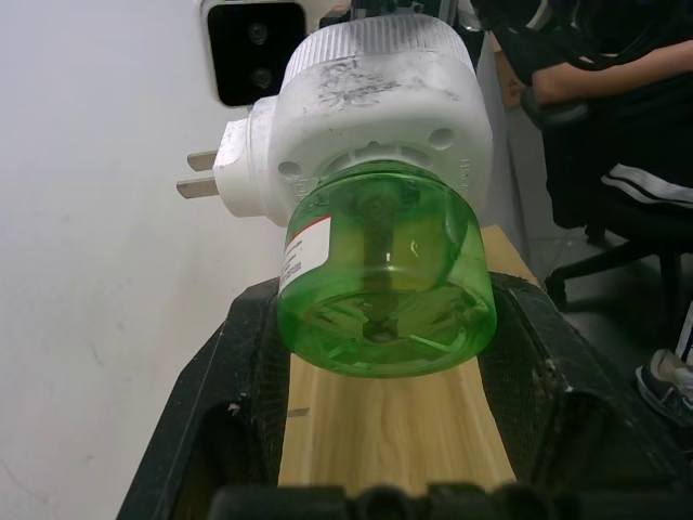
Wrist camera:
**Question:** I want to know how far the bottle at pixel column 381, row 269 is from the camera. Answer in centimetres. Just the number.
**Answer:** 6.9

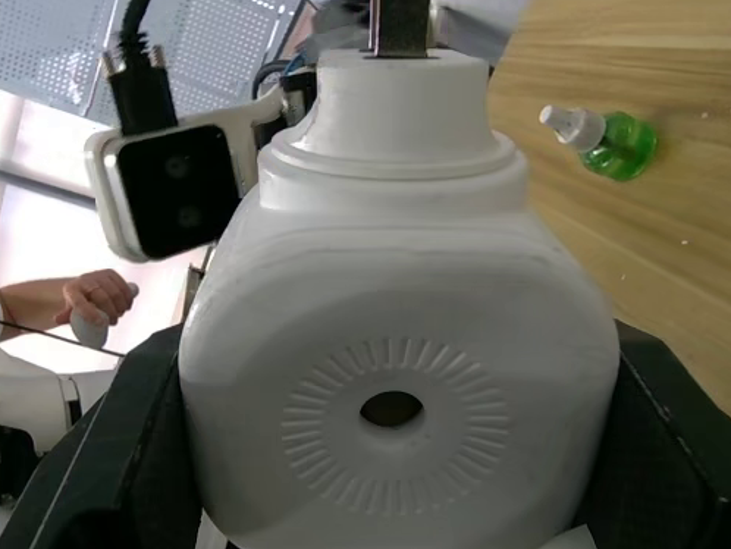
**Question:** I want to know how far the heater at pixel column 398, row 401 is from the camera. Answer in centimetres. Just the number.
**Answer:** 7.8

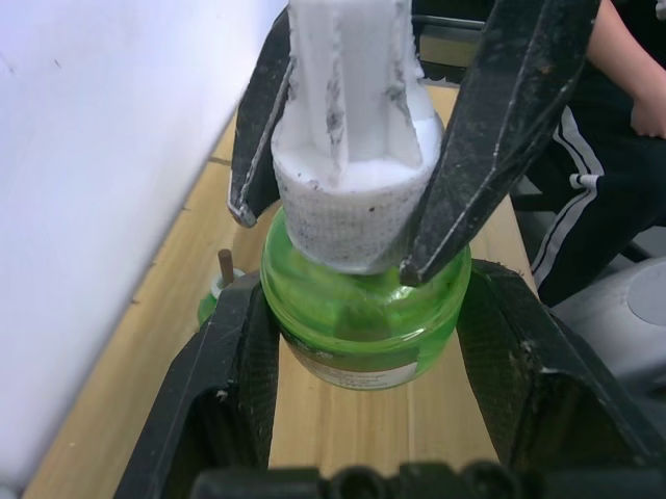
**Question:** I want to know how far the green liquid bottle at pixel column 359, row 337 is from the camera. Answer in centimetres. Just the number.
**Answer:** 6.8

